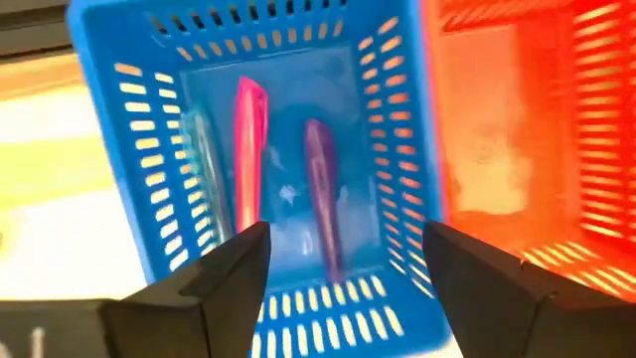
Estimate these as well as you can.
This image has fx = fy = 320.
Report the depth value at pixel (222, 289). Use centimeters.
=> Roughly 6.6 centimeters.
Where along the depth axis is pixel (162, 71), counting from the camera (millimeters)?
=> Close to 142 millimeters.
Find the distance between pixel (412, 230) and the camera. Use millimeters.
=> I'd say 143 millimeters.
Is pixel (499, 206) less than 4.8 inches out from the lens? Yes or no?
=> No
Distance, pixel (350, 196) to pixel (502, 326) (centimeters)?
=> 11.1 centimeters or so.
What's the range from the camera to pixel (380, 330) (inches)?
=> I'd say 5.7 inches.
